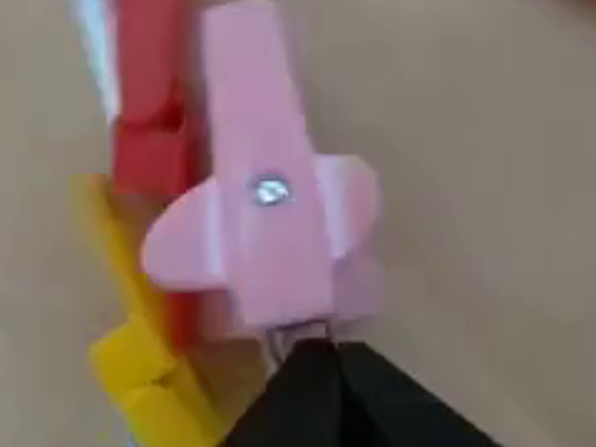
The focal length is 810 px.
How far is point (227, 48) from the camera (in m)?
0.118
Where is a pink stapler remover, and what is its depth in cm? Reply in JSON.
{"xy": [257, 239], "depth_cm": 11.0}
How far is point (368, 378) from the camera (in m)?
0.092
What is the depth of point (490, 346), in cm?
13.2
